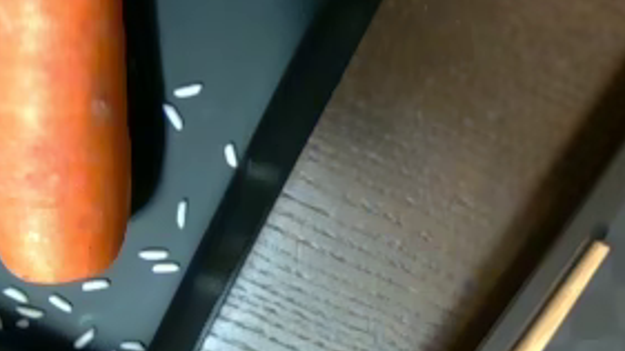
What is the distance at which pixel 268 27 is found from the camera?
6.47 inches

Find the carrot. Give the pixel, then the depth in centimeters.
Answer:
(50, 36), 14.2 centimeters

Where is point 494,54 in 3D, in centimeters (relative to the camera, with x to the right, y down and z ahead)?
(4.3, -2.8, 16.6)

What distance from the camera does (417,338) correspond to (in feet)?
0.61

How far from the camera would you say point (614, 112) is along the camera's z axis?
16.8 centimetres

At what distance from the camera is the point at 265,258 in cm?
18.2

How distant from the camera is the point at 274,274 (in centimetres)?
18.3

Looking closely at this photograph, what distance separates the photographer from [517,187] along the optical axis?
17.4 centimetres

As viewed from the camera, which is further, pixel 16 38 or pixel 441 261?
pixel 441 261

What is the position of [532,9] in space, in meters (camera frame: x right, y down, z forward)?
(0.051, -0.038, 0.163)

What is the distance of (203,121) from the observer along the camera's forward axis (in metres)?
0.17

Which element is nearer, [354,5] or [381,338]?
[354,5]

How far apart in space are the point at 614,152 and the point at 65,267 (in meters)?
0.13

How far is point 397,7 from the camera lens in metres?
0.17

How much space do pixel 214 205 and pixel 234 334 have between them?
3.6 cm

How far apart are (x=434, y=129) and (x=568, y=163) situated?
0.03 m

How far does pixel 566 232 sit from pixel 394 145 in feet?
0.15
